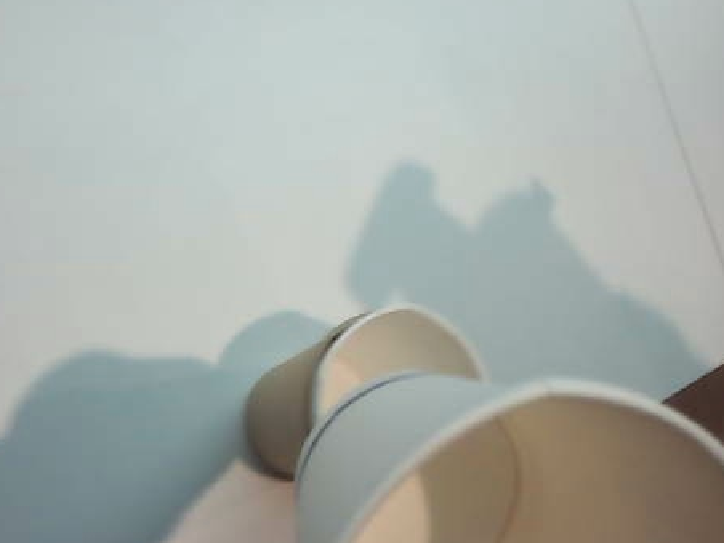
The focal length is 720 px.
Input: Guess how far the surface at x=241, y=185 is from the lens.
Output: 35.8 centimeters.
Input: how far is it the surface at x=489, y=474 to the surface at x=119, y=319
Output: 20.5 centimeters.
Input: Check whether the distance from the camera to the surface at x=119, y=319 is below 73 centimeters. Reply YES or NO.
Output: YES.
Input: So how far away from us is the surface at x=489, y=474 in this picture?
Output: 16.5 centimeters.
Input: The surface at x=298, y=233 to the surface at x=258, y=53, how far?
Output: 9.4 centimeters.
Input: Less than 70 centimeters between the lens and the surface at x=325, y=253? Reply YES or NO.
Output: YES.
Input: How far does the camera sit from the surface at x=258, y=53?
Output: 37.6 centimeters.
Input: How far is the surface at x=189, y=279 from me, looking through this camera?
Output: 33.6 centimeters.
